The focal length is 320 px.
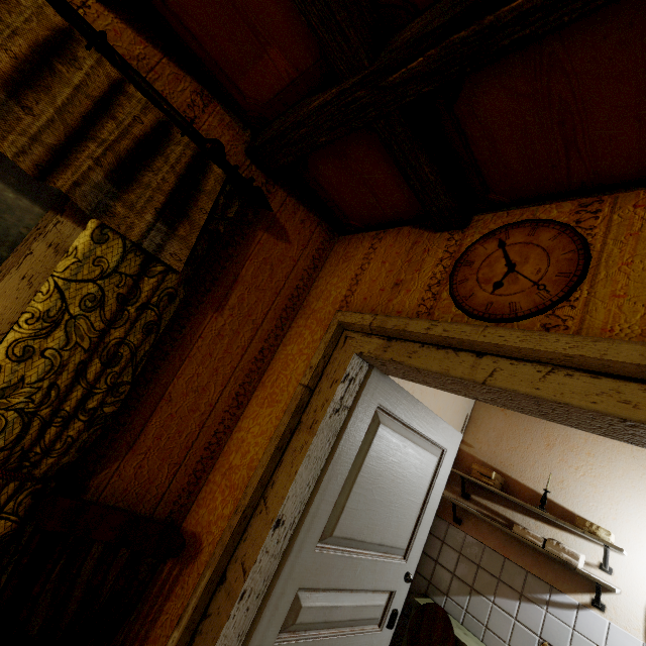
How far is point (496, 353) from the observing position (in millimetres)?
1061

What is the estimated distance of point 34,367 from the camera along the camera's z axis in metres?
1.11

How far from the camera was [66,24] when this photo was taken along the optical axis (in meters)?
1.05

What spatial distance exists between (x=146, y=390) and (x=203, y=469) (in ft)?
1.79

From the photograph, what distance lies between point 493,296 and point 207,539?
1628 millimetres

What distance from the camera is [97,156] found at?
1.10m

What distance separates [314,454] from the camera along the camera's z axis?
4.57 feet

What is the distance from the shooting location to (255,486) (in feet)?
4.59

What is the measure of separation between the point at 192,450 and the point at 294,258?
1.19 m

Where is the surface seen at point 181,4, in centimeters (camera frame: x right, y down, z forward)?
(-55, -123, 125)

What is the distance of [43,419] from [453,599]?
352 centimetres

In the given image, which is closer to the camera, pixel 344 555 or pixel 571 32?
pixel 571 32

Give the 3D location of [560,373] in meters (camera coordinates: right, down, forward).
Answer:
(0.67, 0.14, 0.91)

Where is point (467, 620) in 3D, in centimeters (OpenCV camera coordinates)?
(125, 256, 278)

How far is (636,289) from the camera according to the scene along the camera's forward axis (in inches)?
35.9

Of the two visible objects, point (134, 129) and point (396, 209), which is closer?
point (134, 129)

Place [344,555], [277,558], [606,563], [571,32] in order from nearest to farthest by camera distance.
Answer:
1. [571,32]
2. [277,558]
3. [344,555]
4. [606,563]

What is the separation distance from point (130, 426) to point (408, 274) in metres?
1.46

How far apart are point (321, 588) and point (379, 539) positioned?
1.27 feet

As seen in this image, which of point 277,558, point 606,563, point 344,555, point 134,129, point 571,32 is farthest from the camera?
point 606,563

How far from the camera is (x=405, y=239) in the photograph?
1.69m

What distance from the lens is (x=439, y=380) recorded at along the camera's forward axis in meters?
1.23

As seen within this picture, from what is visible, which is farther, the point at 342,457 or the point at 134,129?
the point at 342,457
